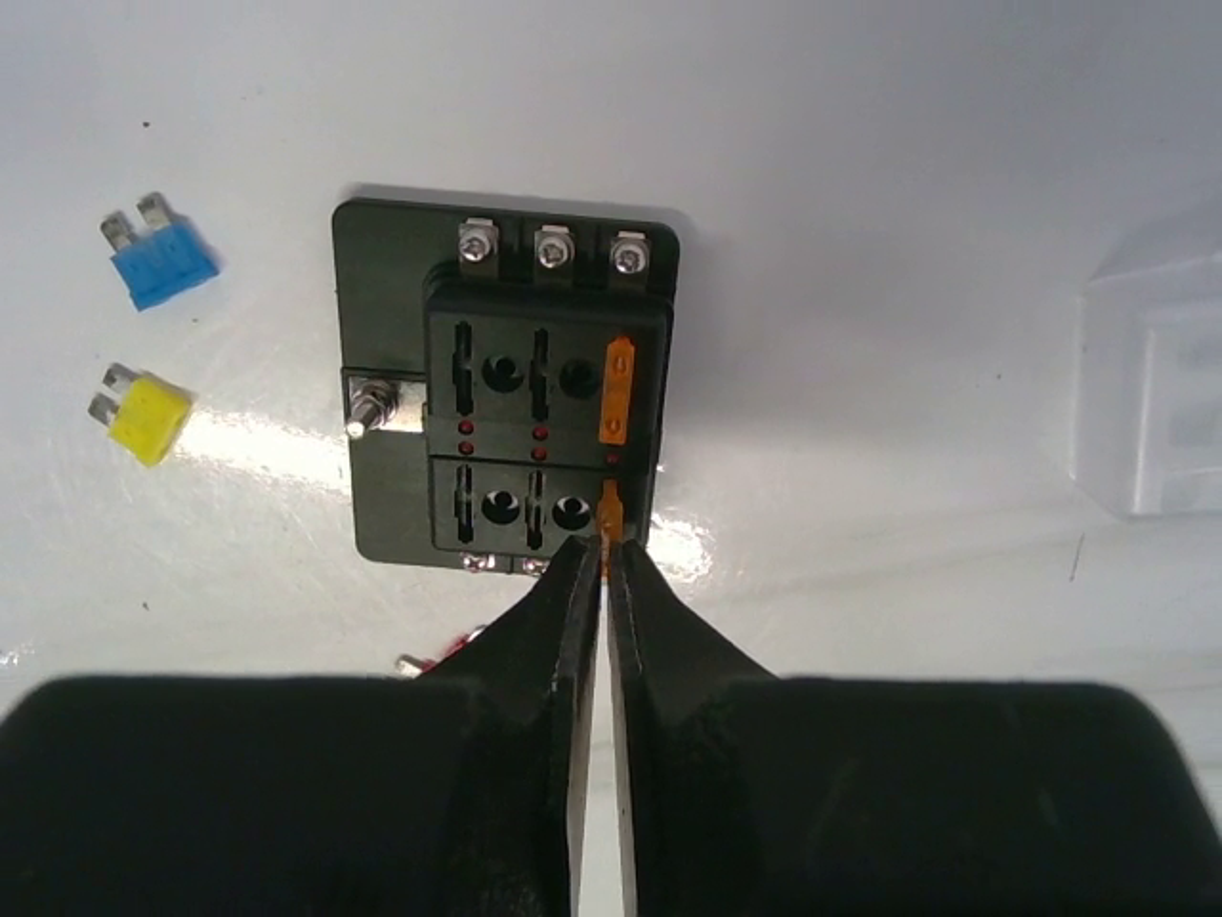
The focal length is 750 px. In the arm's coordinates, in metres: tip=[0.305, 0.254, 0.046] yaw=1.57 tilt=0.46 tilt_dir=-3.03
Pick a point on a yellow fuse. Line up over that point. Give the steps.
Yellow fuse: pixel (146, 419)
Going straight down, the gripper lands at: (592, 527)
Gap right in the image ≈ -0.105 m
Gap up in the image ≈ 0.016 m
Image right, in the arm's axes = (cos(yaw), sin(yaw)) = (cos(1.57), sin(1.57)) = (0.001, 1.000)
Image up, in the arm's axes = (-sin(yaw), cos(yaw)) = (-1.000, 0.001)
Move = gap right × image right + gap up × image up = -0.105 × (0.001, 1.000) + 0.016 × (-1.000, 0.001) = (-0.016, -0.105) m
New position = tip + move = (0.305, 0.254) + (-0.016, -0.105) = (0.289, 0.149) m
Distance to move = √((-0.016)² + (-0.105)²) = 0.106 m
Lined up before the move (within 0.02 m)? 0.106 ≥ 0.02, so no
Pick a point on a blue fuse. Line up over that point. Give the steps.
Blue fuse: pixel (163, 262)
Going straight down, the gripper lands at: (592, 527)
Gap right in the image ≈ -0.092 m
Gap up in the image ≈ 0.052 m
Image right, in the arm's axes = (cos(yaw), sin(yaw)) = (cos(1.57), sin(1.57)) = (0.001, 1.000)
Image up, in the arm's axes = (-sin(yaw), cos(yaw)) = (-1.000, 0.001)
Move = gap right × image right + gap up × image up = -0.092 × (0.001, 1.000) + 0.052 × (-1.000, 0.001) = (-0.052, -0.092) m
New position = tip + move = (0.305, 0.254) + (-0.052, -0.092) = (0.253, 0.162) m
Distance to move = √((-0.052)² + (-0.092)²) = 0.106 m
Lined up before the move (within 0.02 m)? 0.106 ≥ 0.02, so no
